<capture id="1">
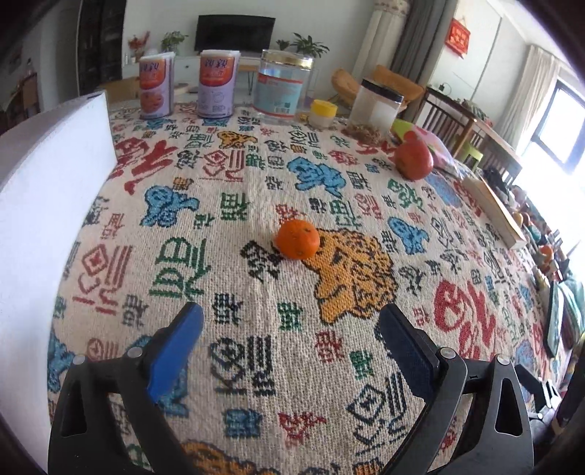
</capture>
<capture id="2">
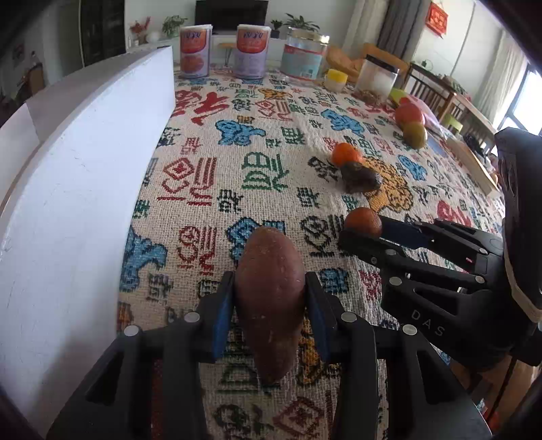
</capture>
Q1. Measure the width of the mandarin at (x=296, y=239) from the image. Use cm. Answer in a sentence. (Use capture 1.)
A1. My estimate is 3.4 cm.

